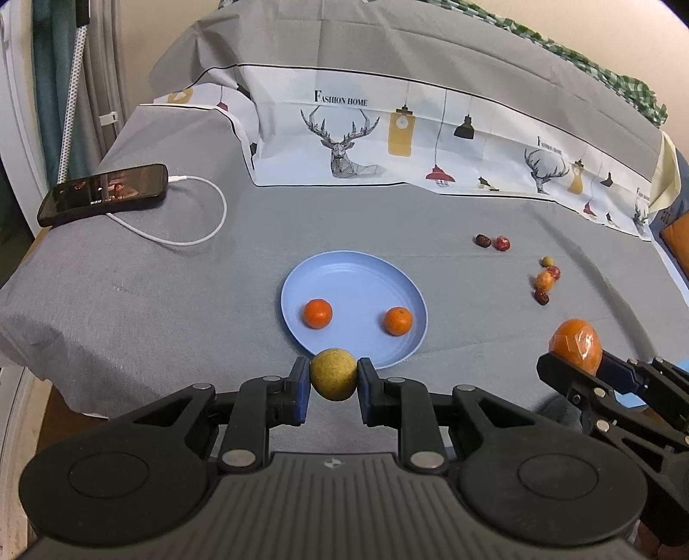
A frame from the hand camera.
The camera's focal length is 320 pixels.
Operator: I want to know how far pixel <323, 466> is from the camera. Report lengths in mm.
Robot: 58
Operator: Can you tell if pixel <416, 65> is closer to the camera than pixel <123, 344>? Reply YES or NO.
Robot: NO
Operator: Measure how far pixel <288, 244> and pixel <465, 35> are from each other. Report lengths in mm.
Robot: 667
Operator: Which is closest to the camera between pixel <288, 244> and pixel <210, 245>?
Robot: pixel <210, 245>
